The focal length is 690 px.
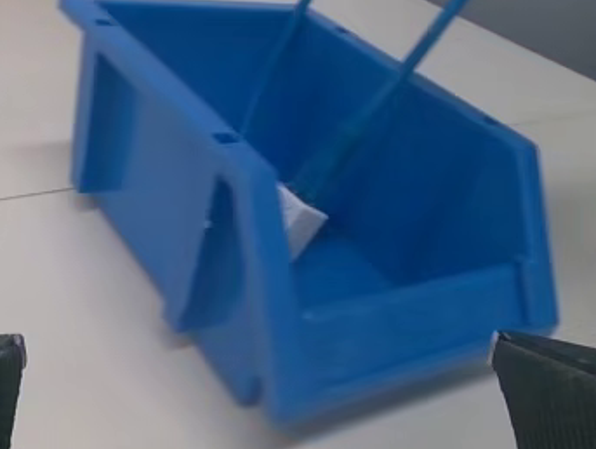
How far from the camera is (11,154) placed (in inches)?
12.28

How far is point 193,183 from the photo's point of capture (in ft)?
0.707

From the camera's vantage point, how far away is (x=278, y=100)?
33.8 cm

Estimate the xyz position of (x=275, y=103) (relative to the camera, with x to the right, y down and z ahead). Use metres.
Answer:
(-0.012, -0.058, 0.339)

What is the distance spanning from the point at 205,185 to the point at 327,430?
0.092m

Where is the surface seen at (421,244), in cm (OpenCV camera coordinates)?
(5.0, 0.9, 29.1)

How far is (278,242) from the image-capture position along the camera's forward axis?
0.620 ft

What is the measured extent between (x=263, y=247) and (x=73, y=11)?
135 mm

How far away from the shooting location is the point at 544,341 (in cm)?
9.9

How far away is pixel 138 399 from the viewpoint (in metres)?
0.213

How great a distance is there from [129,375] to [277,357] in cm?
6.1

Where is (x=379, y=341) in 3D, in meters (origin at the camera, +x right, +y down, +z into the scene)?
(0.024, 0.035, 0.208)

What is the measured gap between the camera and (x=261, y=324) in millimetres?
184

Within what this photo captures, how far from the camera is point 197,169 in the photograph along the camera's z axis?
0.693 ft

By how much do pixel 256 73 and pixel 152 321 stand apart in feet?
0.469

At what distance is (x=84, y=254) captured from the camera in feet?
0.854

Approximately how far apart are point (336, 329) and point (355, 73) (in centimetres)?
14.5

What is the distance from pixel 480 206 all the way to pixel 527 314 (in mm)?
45
